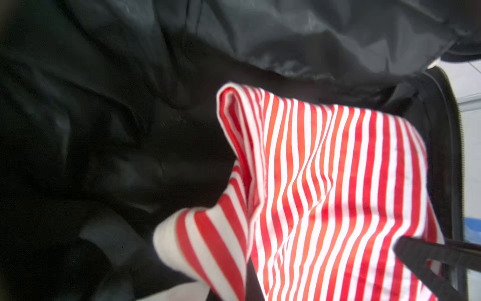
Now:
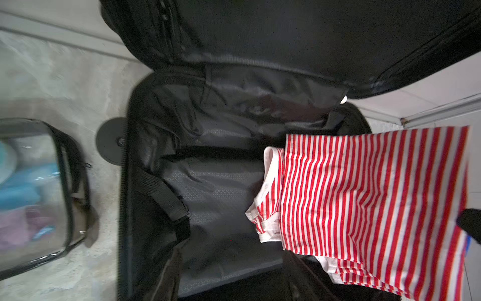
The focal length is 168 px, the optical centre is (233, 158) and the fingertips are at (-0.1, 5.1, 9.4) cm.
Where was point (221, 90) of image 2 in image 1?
[230, 9]
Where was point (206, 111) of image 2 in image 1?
[193, 59]
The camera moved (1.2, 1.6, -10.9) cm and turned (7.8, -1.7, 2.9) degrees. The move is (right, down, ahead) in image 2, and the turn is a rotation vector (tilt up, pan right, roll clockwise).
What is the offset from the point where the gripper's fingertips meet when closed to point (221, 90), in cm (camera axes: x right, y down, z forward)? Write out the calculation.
Same point in image 1: (230, 9)
Lens distortion: small
With the camera's turn undone = (230, 9) rotated by (-7.8, 1.7, -2.9) degrees = (229, 46)
Shift in y = 46 - 90 = -44 px
Pixels from centre = 46 - 158 = -112 px
Depth = (focal length × move down - pixels from centre × move ahead) / shift = (168 × 1.6 - (-112) × (-10.9)) / (-44) = (268.8 - 1220.8) / (-44) = -952 / (-44) = 21.6 cm
Right of the camera ≈ -1.6 cm
Down from the camera ≈ -8.1 cm
Offset = (right, down, depth) - fingertips = (-1.6, -8.1, 21.6) - (-0.1, 5.1, 9.4) = (-1.5, -13.2, 12.2) cm
Between the fingers? no
